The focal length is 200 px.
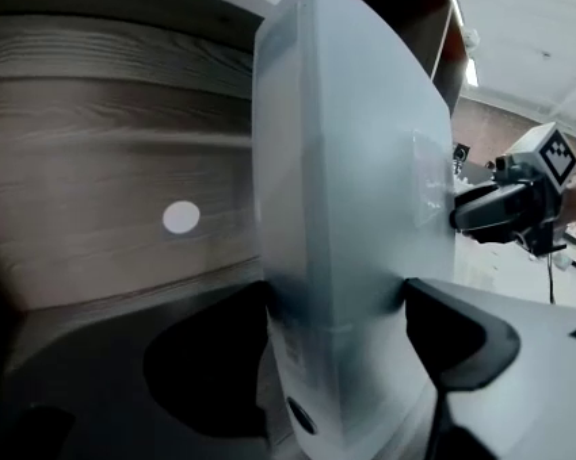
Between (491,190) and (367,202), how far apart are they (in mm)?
251

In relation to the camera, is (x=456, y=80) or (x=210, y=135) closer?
(x=210, y=135)

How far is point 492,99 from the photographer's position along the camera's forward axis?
92.03 inches

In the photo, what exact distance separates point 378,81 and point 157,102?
221 millimetres

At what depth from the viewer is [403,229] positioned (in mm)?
107

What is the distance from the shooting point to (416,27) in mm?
194

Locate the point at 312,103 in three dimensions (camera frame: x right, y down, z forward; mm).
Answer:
(8, -48, 68)

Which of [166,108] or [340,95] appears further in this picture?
[166,108]

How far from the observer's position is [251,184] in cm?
31.8

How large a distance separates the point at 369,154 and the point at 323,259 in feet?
0.171

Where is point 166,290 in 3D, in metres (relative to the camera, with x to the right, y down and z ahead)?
(-0.190, 0.098, 0.313)

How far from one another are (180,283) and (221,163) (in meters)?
0.205

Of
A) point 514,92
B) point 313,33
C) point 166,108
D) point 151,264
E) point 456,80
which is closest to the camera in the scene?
point 313,33

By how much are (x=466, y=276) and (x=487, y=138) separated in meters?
4.768

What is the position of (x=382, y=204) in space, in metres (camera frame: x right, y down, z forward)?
(0.047, -0.011, 0.094)

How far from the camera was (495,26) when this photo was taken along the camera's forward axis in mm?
863

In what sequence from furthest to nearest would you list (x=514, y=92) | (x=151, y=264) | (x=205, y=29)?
(x=514, y=92), (x=151, y=264), (x=205, y=29)

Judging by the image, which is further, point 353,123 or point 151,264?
point 151,264

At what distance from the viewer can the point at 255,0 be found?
7.2 centimetres

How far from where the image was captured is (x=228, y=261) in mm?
378

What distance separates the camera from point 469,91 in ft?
8.589

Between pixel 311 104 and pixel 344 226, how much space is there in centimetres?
5.1

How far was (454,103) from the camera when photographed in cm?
35.2
